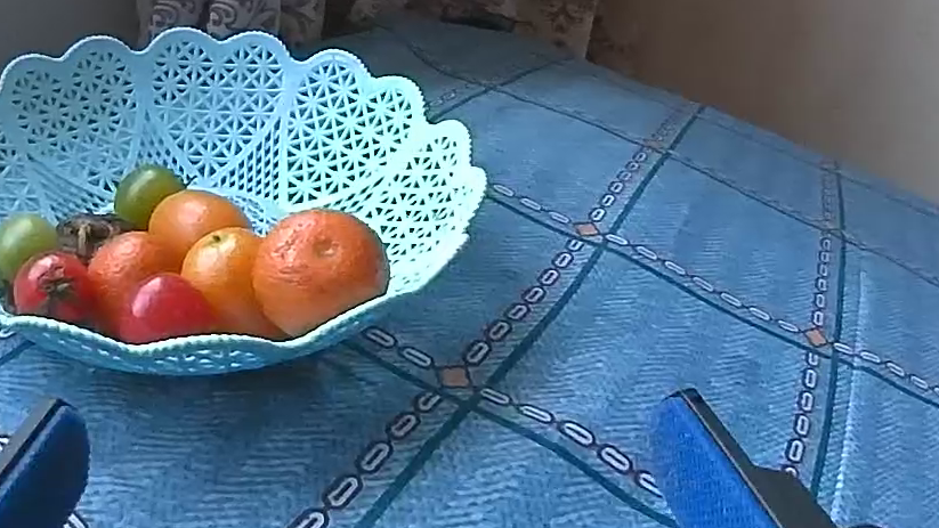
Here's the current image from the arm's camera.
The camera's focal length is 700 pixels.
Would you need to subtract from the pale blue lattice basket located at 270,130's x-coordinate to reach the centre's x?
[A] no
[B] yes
A
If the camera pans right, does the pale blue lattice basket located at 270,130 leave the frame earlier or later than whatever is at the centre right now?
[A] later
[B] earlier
B
